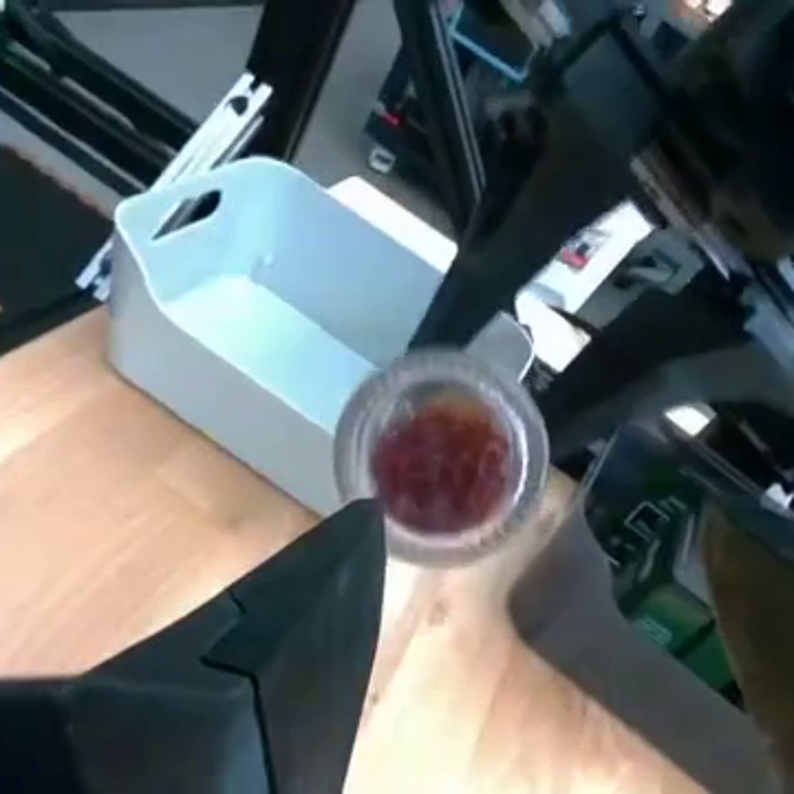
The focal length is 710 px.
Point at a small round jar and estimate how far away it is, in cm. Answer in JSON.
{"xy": [440, 440], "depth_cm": 13.3}
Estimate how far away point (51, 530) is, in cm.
28.1
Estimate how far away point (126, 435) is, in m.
0.327
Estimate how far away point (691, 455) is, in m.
0.412
